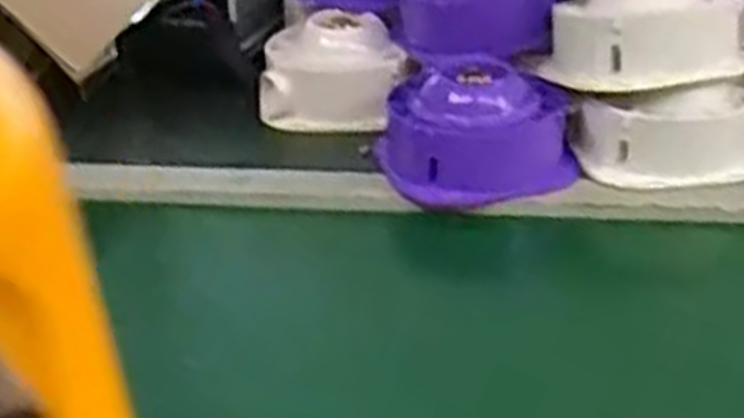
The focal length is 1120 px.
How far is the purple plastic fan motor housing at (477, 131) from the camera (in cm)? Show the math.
Endpoints: (375, 154), (572, 154)
True size ≈ 14.3 cm
Size in pixels = 572 - 375 = 197 px
Distance from the camera = focal length * true size / size in pixels = 1120 * 14.3 / 197 = 81.3 cm
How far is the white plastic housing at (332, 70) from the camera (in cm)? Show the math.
Endpoints: (261, 72), (405, 72)
True size ≈ 11.6 cm
Size in pixels = 405 - 261 = 144 px
Distance from the camera = focal length * true size / size in pixels = 1120 * 11.6 / 144 = 90.2 cm
